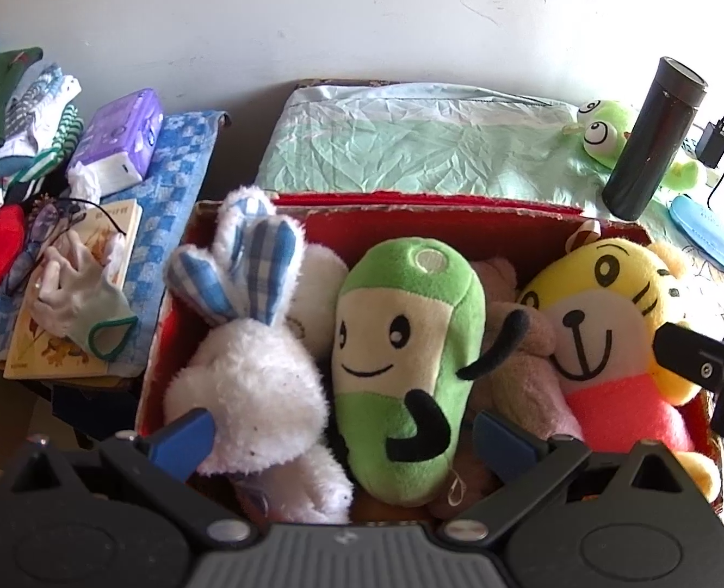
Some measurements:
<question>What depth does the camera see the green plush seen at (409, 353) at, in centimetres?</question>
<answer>17.4</answer>
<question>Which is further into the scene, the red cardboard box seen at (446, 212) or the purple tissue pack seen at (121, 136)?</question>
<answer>purple tissue pack</answer>
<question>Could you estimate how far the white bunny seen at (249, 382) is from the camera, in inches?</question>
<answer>6.0</answer>
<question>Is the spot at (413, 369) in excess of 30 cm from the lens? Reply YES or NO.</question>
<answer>NO</answer>
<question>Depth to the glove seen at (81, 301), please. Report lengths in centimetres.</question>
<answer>31.6</answer>
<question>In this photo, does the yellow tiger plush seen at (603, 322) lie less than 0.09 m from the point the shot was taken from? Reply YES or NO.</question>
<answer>NO</answer>
